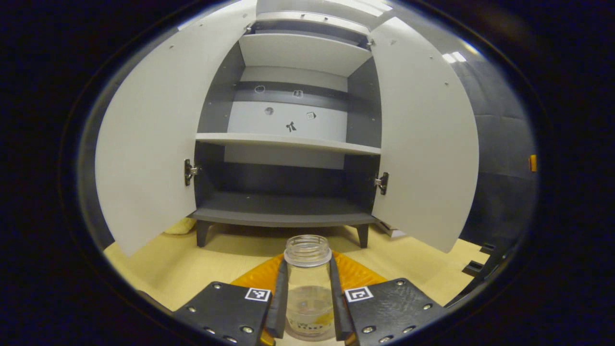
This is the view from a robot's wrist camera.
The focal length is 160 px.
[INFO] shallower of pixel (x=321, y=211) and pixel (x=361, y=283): pixel (x=361, y=283)
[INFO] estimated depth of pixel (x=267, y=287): 7.5 cm
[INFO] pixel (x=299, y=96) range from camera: 58.8 cm
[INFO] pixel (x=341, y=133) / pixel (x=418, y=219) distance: 52.9 cm
